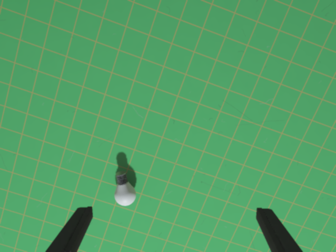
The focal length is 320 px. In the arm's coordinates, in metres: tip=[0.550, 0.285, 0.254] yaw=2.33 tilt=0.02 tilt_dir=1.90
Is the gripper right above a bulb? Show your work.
Bulb: at (124, 190)
Where the gripper would land: (170, 112)
Error right in the picture ≈ -0.052 m
Error up in the picture ≈ -0.082 m
Picture right, in the arm's axes = (cos(yaw), sin(yaw)) = (cos(2.33), sin(2.33)) = (-0.688, 0.725)
Picture up, in the arm's axes = (-sin(yaw), cos(yaw)) = (-0.725, -0.688)
Move = error right × picture right + error up × picture up = -0.052 × (-0.688, 0.725) + (-0.082) × (-0.725, -0.688) = (0.095, 0.019) m
Goal = tip + move = (0.550, 0.285) + (0.095, 0.019) = (0.645, 0.304) m
Length of the move = √(0.095² + 0.019²) = 0.097 m
Lined up (within 0.02 m)? 0.097 ≥ 0.02, so no
